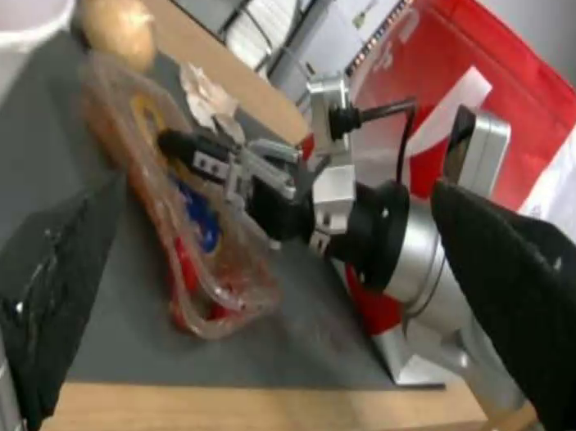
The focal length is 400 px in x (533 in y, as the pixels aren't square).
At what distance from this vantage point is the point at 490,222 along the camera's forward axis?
10.1cm

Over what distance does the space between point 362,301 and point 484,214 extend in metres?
0.400

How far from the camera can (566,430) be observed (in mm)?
84

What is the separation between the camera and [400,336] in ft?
1.524

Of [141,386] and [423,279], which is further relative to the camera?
[423,279]

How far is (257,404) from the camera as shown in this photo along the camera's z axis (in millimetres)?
278

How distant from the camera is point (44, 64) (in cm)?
30.6

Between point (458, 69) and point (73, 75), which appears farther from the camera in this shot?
point (458, 69)

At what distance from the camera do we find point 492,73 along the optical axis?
394mm

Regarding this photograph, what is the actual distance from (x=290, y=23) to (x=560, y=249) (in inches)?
120.31

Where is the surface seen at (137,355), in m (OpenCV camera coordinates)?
(-0.086, 0.060, 0.221)

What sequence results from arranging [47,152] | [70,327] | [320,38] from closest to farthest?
1. [70,327]
2. [47,152]
3. [320,38]

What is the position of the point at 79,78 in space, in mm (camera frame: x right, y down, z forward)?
(-187, -92, 334)

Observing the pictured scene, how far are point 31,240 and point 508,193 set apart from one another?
1.405ft

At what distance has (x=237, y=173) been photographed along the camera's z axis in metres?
0.288

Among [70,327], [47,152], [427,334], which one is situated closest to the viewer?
[70,327]

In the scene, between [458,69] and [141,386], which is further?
[458,69]

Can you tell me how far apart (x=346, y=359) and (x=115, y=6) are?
1.150 ft

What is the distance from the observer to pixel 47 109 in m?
0.279

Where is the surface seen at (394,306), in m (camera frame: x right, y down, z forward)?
(0.117, 0.076, 0.464)

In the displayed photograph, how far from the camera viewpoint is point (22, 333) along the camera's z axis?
69 millimetres

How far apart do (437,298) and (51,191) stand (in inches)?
10.25

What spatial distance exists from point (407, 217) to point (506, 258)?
0.196 m
